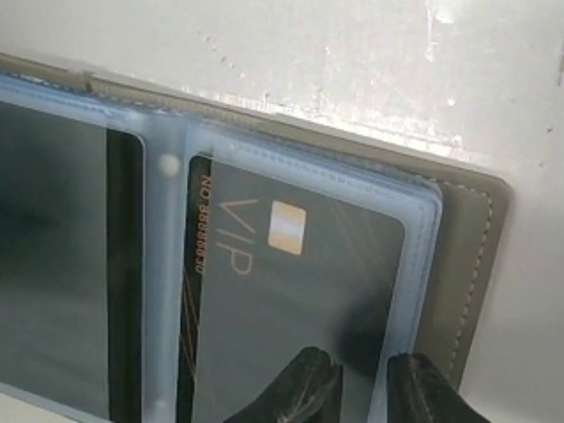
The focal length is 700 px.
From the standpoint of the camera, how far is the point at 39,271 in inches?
7.40

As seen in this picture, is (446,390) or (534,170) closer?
(446,390)

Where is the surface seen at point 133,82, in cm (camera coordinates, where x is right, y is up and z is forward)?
(-3.4, 3.0, 17.1)

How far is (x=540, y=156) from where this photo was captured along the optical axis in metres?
0.135

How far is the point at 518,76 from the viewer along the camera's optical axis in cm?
13.3

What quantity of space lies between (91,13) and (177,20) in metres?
0.023

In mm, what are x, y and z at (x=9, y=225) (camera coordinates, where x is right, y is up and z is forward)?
(-69, -4, 187)

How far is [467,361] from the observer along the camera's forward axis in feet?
0.500

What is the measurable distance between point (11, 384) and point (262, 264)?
3.77 inches

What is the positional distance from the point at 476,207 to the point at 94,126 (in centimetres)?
8.8

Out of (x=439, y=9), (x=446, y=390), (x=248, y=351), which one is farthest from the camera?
(x=248, y=351)

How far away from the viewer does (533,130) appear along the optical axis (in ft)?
0.440

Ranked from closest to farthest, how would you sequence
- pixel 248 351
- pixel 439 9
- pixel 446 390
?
pixel 446 390 < pixel 439 9 < pixel 248 351

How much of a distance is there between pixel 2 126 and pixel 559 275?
134mm

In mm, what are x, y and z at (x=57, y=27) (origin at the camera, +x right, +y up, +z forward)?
(-52, 42, 175)

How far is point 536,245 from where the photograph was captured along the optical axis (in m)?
0.140

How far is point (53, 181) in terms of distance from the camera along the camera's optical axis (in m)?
0.176

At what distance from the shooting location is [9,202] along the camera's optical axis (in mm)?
185

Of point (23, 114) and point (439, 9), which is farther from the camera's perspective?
point (23, 114)

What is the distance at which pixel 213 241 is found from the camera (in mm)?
163

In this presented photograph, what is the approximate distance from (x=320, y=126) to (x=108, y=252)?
0.062 meters

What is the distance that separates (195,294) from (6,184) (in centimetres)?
5.6

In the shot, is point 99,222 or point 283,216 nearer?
point 283,216
